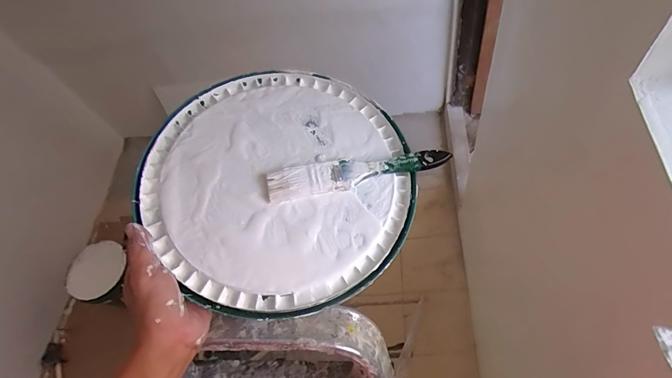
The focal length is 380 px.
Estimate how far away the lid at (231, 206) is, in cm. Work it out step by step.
Edges: (133, 194), (418, 195)
Actual span ≈ 31.9 cm
Span in pixels = √((418 − 133)² + (195 − 194)²) = 285 px
Depth = focal length × actual span / span in pixels = 380 × 31.9 / 285 = 42.5 cm
